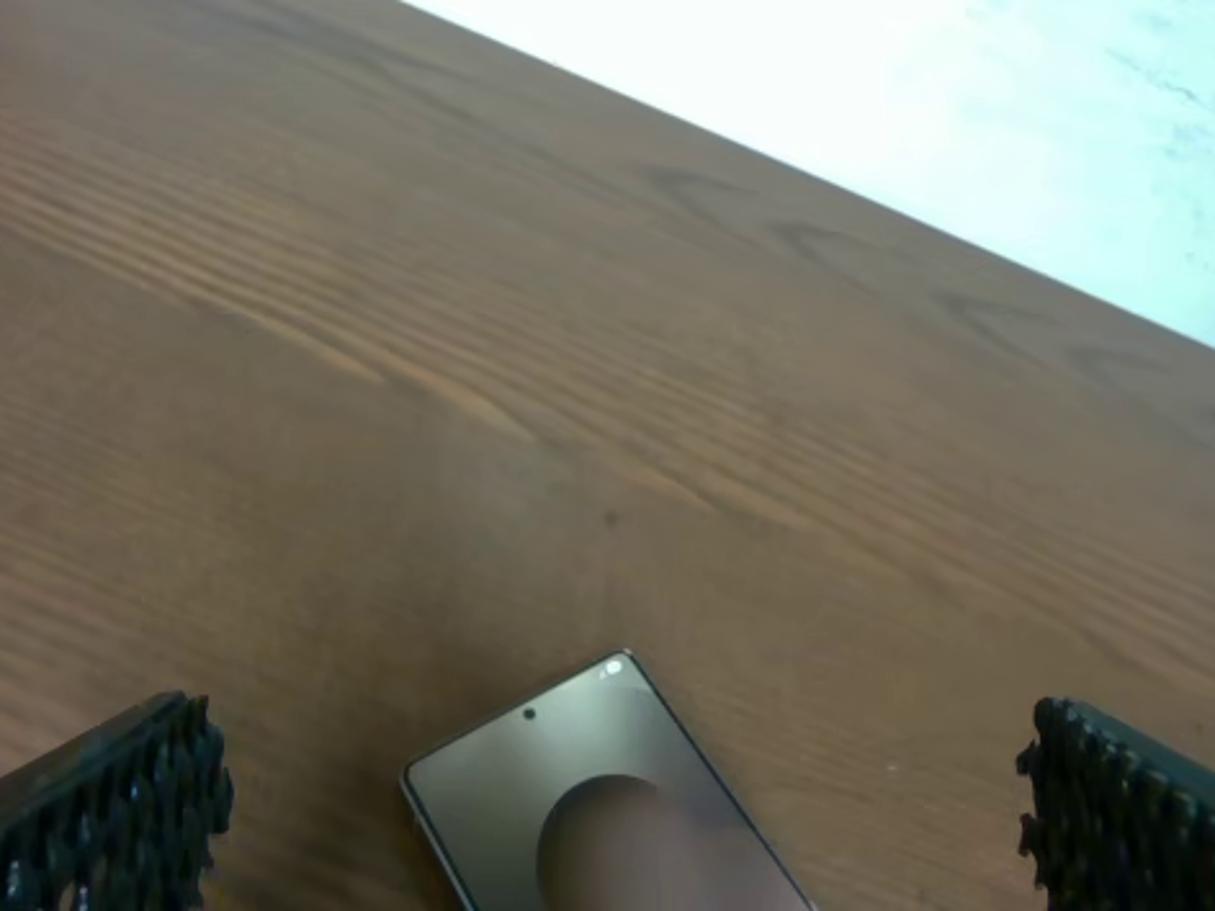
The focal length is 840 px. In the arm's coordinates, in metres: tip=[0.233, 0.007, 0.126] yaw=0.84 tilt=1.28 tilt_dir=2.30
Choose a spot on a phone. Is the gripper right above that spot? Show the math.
Phone: pixel (580, 817)
Going straight down, the gripper lands: below the picture
Error right in the picture ~ 0.031 m
Error up in the picture ~ 0.046 m
Picture right, in the arm's axes = (cos(yaw), sin(yaw)) = (cos(0.84), sin(0.84)) = (0.667, 0.745)
Picture up, in the arm's axes = (-sin(yaw), cos(yaw)) = (-0.745, 0.667)
Move = error right * picture right + error up * picture up = 0.031 * (0.667, 0.745) + 0.046 * (-0.745, 0.667) = (-0.014, 0.054) m
New position = tip + move = (0.233, 0.007) + (-0.014, 0.054) = (0.219, 0.061) m
Distance to move = sqrt((-0.014)**2 + 0.054**2) = 0.056 m
Lined up (within 0.02 m)? 0.056 >= 0.02, so no
